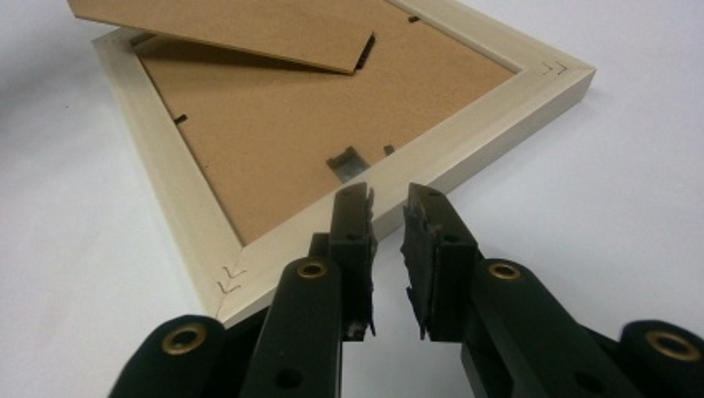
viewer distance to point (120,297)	161 mm
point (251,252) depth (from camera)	133 mm
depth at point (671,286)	131 mm
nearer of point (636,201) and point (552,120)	point (636,201)
